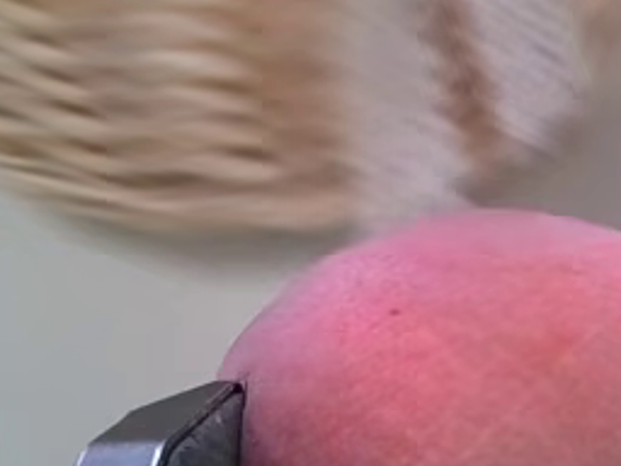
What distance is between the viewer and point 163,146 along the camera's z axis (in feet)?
0.637

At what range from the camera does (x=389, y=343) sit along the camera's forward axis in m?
0.089

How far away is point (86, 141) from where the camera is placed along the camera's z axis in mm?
201

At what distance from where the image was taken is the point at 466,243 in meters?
0.098

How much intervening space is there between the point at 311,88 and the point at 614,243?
94 millimetres

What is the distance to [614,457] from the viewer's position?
80mm

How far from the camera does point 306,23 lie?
0.173m

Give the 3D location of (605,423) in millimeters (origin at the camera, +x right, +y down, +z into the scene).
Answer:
(26, 17, 81)

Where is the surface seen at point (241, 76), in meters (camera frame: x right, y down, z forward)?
(-0.012, -0.028, 0.180)

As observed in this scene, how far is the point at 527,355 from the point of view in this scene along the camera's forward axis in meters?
0.085

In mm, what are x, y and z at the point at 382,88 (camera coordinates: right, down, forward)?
(14, -26, 183)

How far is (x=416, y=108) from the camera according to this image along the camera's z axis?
18.7cm

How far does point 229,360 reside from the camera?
0.102m

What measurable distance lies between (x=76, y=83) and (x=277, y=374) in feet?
0.374
